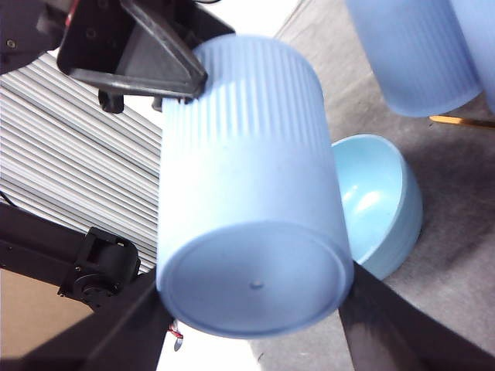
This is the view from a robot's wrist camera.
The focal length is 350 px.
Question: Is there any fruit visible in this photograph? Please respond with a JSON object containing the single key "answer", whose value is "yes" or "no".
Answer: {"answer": "no"}

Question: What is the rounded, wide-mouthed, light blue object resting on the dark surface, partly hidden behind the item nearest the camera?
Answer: It is a bowl.

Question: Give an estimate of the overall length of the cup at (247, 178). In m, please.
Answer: The true length of the cup at (247, 178), not its pixel size, is 0.099 m.

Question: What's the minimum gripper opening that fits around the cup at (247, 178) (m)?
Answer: The breadth of the cup at (247, 178) is about 0.053 m.

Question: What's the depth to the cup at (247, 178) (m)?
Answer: The z-distance from the camera to the cup at (247, 178) is 0.087 m.

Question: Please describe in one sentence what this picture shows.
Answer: A light blue cup is held close to the camera by a dark gripper, with a light blue bowl and more light blue cups on a dark grey surface behind it and part of a black robotic arm at the left.

